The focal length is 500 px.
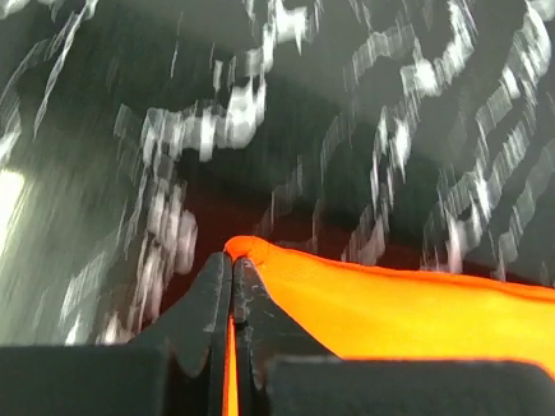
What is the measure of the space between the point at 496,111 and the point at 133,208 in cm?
21.8

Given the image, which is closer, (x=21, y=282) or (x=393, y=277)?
(x=21, y=282)

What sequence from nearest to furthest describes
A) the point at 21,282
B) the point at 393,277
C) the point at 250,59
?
the point at 21,282
the point at 250,59
the point at 393,277

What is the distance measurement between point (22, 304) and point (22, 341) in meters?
0.019

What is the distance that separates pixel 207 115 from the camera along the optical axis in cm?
25.0

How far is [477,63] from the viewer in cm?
29.6

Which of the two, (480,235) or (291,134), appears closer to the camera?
(291,134)

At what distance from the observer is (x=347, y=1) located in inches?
10.51

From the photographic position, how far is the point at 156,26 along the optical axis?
23.8 cm

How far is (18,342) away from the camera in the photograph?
0.232 meters

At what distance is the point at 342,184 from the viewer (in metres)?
0.277

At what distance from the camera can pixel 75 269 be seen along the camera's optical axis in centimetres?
23.8

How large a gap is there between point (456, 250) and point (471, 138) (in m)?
0.067

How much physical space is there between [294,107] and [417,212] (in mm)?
96

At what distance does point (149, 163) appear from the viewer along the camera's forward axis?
0.799 ft

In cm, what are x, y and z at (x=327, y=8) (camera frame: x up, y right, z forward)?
(10.5, 2.6, 26.4)

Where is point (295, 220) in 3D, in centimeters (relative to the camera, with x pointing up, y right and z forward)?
(-0.6, 0.9, 27.0)

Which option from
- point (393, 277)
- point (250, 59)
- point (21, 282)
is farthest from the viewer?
point (393, 277)

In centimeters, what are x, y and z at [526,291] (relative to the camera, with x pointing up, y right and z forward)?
(-5.2, 15.4, 32.0)

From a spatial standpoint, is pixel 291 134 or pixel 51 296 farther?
pixel 291 134

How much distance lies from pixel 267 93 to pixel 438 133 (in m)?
0.104

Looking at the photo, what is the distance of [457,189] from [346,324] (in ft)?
0.342

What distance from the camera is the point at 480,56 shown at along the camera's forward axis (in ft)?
0.971
